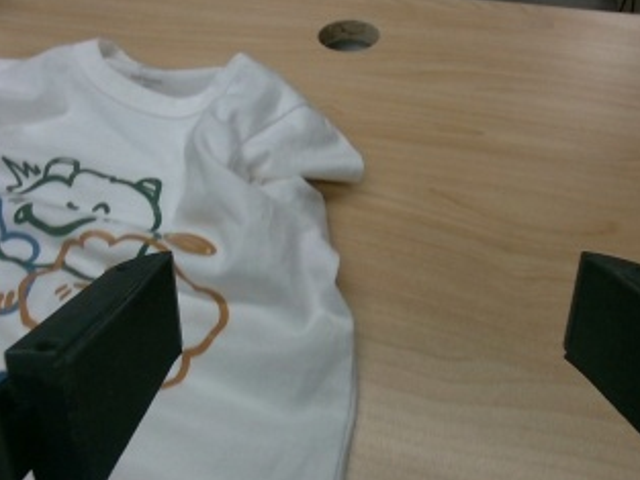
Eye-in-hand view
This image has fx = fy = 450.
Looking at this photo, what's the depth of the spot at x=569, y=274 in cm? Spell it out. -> Twenty-one centimetres.
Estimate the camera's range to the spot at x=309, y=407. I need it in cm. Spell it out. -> Eighteen centimetres.
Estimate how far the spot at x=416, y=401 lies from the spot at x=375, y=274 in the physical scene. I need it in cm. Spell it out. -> Six centimetres.
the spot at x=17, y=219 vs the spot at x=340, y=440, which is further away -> The spot at x=17, y=219.
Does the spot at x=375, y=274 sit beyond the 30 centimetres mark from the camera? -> No.
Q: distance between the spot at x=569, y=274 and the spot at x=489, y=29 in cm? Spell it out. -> Twenty-three centimetres.
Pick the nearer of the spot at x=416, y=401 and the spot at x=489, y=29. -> The spot at x=416, y=401.
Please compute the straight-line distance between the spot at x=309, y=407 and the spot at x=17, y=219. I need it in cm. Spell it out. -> Nineteen centimetres.
